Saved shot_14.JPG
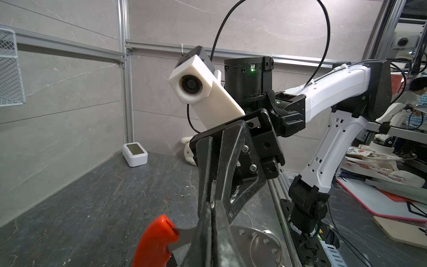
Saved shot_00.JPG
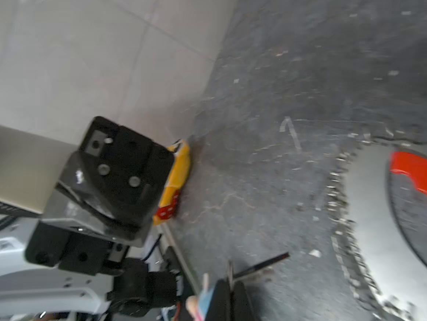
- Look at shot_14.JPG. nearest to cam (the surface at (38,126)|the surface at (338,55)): The surface at (38,126).
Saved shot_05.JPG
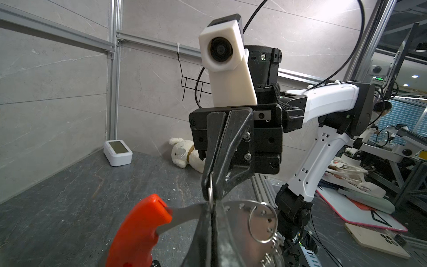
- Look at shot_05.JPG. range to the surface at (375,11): 0.57 m.
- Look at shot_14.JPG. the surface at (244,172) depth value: 0.15 m.
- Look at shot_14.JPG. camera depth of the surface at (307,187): 0.40 m.
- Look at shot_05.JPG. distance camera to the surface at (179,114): 0.73 m.
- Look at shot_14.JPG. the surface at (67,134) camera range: 0.51 m.
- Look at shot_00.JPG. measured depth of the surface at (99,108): 0.67 m.
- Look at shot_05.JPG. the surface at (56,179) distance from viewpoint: 0.47 m.
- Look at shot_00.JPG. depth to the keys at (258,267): 0.37 m.
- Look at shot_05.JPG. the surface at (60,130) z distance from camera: 0.51 m.
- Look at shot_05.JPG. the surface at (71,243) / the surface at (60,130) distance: 0.36 m.
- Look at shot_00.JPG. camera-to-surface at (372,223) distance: 0.25 m.
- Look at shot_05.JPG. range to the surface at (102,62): 0.62 m.
